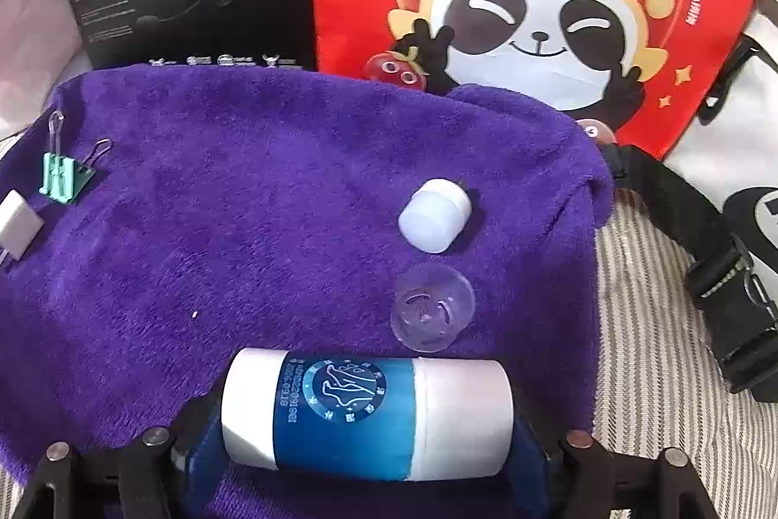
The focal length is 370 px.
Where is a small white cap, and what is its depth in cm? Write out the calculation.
Position in the image: (434, 216)
Edge pixels: (414, 246), (456, 184)
Apparent size = sqrt((456 - 414)^2 + (246 - 184)^2) = 75 px
Actual size: about 3.0 cm
Distance = focal length * actual size / apparent size = 370 * 3.0 / 75 = 14.8 cm
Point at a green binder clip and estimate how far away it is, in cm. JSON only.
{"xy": [68, 176], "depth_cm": 15.3}
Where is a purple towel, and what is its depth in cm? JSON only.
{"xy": [242, 209], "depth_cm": 15.7}
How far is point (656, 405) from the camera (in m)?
0.119
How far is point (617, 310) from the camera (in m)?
0.143
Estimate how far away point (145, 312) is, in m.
0.130
